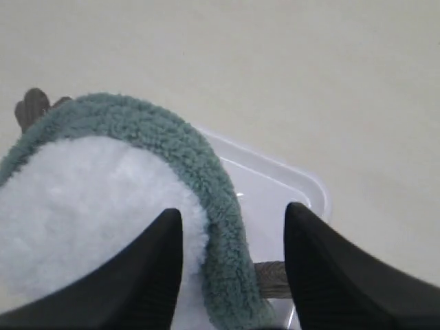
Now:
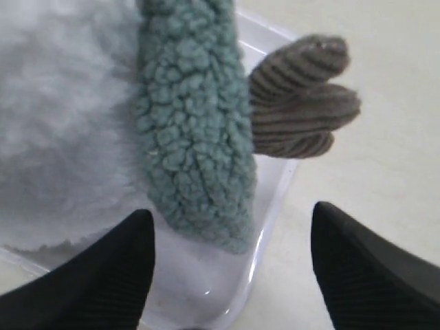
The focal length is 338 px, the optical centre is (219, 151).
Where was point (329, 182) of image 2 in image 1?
hidden
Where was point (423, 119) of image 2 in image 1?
[418, 223]
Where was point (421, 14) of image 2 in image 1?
[416, 133]
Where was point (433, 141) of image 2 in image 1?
[427, 241]
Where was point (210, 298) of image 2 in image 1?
out of view
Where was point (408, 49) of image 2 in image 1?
[404, 163]
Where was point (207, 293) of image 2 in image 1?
out of view
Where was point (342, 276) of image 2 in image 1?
on the gripper
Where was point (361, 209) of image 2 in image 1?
hidden
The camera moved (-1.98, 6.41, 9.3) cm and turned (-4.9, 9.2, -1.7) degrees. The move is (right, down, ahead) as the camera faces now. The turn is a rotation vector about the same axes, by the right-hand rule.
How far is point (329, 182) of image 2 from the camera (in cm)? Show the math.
Same point in image 1: hidden, so can't triangulate
Estimated depth ≈ 22.4 cm
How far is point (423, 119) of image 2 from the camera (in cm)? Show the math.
Same point in image 1: (418, 223)
Lens distortion: small
With the camera's turn undone = (418, 223) rotated by (4.9, -9.2, 1.7) degrees = (347, 194)
Parallax in x = 347 − 423 = -76 px
Pixels from centre = 347 − 219 = 128 px
Depth = (focal length × move right − pixels from centre × move ahead) / parallax = (338 × (-1.98) − 128 × 9.3) / (-76) = (-669.24 − 1190.4) / (-76) = -1859.64 / (-76) = 24.5 cm
